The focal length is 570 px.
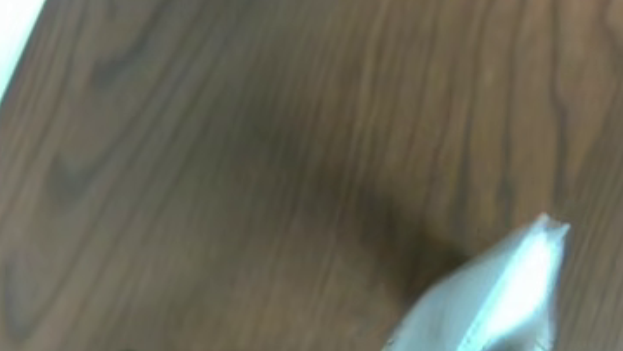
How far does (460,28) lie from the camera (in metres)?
0.283

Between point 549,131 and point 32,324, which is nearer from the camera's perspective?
point 549,131

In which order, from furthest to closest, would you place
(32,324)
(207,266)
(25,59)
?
1. (25,59)
2. (32,324)
3. (207,266)

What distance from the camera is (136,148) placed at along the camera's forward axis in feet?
1.121

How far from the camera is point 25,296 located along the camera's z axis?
1.156 feet

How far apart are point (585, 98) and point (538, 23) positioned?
0.142 ft

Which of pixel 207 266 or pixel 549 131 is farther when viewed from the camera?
pixel 207 266

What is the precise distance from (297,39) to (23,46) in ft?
0.658

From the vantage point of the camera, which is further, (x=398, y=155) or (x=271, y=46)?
(x=271, y=46)

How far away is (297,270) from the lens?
0.953ft

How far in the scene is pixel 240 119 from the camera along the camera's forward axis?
0.320 m

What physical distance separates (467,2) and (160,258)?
215 millimetres

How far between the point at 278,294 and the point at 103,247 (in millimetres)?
118

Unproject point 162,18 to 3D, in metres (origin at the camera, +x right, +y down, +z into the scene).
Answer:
(-0.091, -0.096, 0.353)

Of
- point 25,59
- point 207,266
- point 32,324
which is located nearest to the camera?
point 207,266

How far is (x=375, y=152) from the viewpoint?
0.287 metres

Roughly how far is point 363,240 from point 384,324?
0.042 metres

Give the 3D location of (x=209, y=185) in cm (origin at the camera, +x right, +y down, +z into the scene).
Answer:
(-5.7, 0.6, 31.9)

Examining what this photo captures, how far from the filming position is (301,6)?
31.9 cm

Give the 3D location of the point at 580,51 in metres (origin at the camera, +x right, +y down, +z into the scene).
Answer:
(0.125, -0.058, 0.259)

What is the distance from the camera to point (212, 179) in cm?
31.9

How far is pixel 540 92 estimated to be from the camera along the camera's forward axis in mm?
262

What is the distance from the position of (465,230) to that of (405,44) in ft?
0.330
